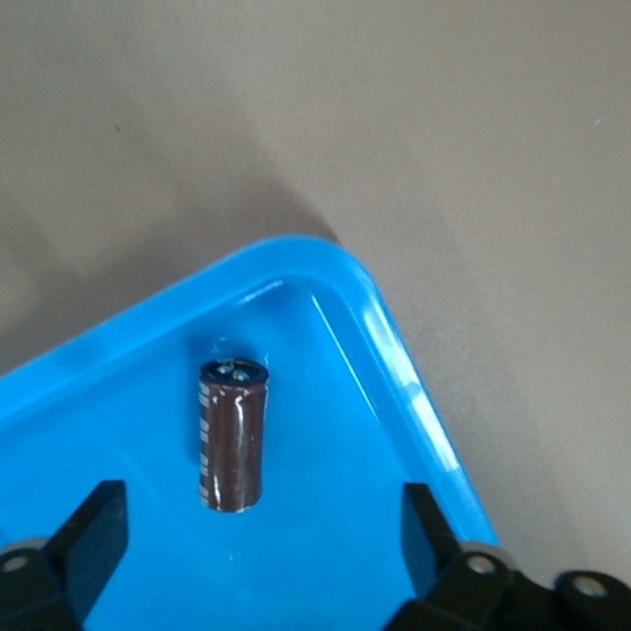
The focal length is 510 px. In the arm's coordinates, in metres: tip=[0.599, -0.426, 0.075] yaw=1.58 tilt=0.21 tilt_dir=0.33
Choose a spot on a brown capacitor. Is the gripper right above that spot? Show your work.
Brown capacitor: at (230, 435)
Spot straight below the gripper: (262, 432)
Error right in the picture ≈ -0.013 m
Error up in the picture ≈ 0.001 m
Picture right, in the arm's axes = (cos(yaw), sin(yaw)) = (cos(1.58), sin(1.58)) = (-0.009, 1.000)
Picture up, in the arm's axes = (-sin(yaw), cos(yaw)) = (-1.000, -0.009)
Move = error right * picture right + error up * picture up = -0.013 * (-0.009, 1.000) + 0.001 * (-1.000, -0.009) = (-0.001, -0.013) m
Target = tip + move = (0.599, -0.426) + (-0.001, -0.013) = (0.598, -0.439) m
Length of the move = sqrt((-0.001)^2 + (-0.013)^2) = 0.013 m
Lined up (within 0.02 m)? 0.013 < 0.02, so yes
